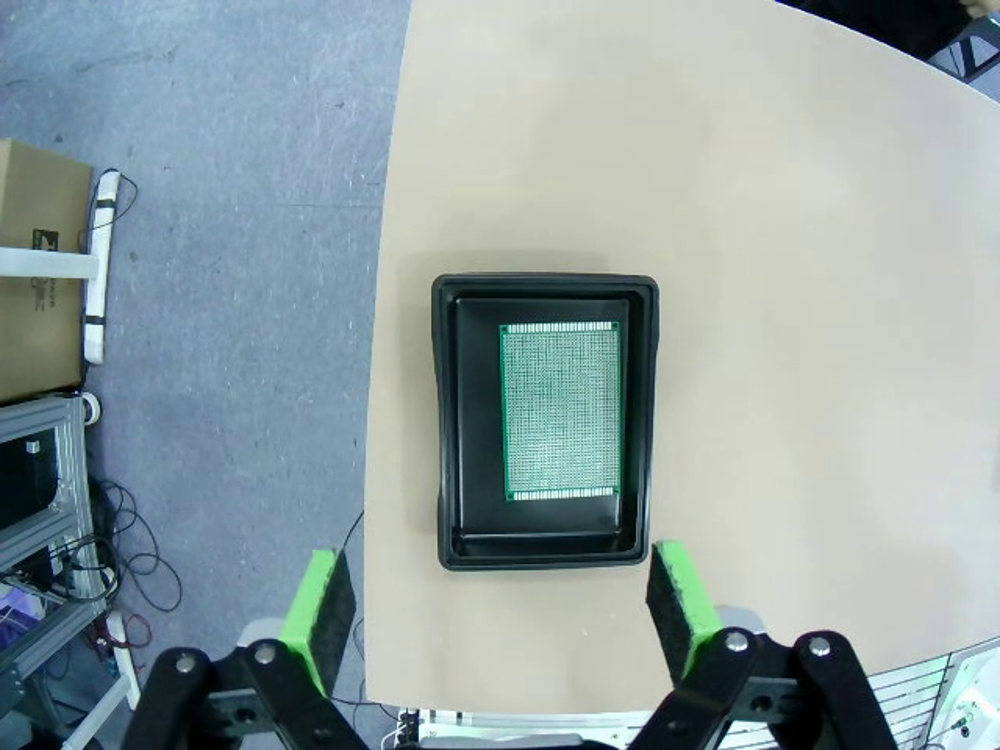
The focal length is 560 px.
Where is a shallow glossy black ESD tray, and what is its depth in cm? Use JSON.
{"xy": [442, 422], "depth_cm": 33.8}
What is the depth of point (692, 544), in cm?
39.3
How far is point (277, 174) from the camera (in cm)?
116.4
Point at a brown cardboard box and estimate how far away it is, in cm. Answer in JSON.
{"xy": [42, 333], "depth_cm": 101.4}
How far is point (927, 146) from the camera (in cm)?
35.7
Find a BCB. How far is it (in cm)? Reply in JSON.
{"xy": [563, 410], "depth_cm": 37.1}
